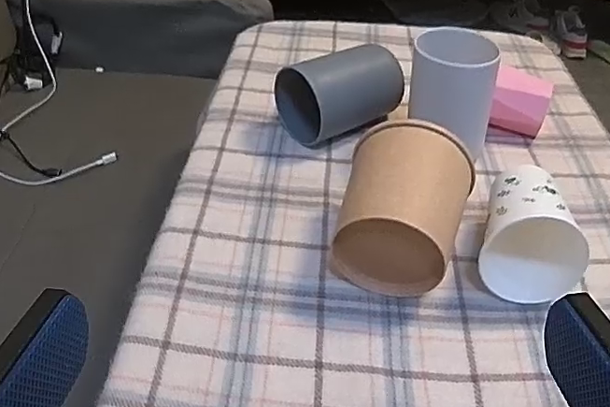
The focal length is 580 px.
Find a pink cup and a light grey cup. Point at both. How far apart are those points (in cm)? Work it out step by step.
Pink cup: pixel (521, 101), depth ≈ 49.8 cm
Light grey cup: pixel (452, 83), depth ≈ 42.8 cm
Difference in the image plane ≈ 8.3 cm
Depth difference = 49.8 - 42.8 = 7.0 cm
Distance = √(difference in the image plane² + depth difference²) = √(8.3² + 7.0²) = 10.9 cm
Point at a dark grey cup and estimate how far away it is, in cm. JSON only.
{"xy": [335, 93], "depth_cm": 47.6}
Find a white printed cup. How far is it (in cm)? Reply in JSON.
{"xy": [531, 238], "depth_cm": 33.6}
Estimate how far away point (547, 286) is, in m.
0.35
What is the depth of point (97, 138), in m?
0.84
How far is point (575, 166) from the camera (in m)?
0.48
